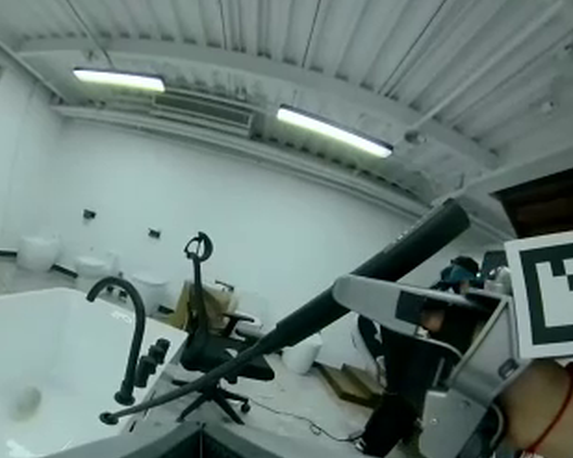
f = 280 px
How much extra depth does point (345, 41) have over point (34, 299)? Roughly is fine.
Point (345, 41) is farther by 141cm.
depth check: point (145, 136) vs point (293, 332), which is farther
That's point (145, 136).
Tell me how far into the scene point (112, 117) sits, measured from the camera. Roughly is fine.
The camera is 354cm from point (112, 117).
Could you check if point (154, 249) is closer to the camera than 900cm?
Yes
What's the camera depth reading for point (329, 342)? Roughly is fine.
391cm, roughly.
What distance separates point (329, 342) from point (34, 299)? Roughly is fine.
Best guess: 376cm.
